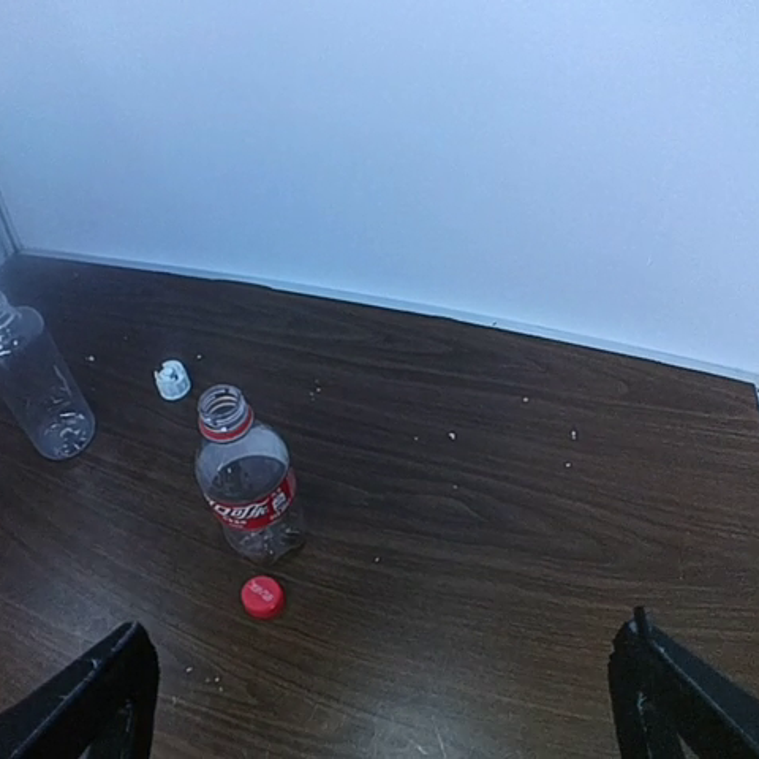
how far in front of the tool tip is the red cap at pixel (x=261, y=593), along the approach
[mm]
200 mm
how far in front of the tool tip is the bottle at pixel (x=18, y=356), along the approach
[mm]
281 mm
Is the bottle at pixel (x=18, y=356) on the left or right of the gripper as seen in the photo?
left
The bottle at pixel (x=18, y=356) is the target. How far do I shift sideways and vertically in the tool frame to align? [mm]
left: 293 mm, then down: 46 mm
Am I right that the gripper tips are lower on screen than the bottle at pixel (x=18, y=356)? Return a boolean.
true
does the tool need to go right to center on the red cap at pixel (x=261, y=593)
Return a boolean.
false
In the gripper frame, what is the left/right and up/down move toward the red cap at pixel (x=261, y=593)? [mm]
left: 84 mm, then down: 196 mm
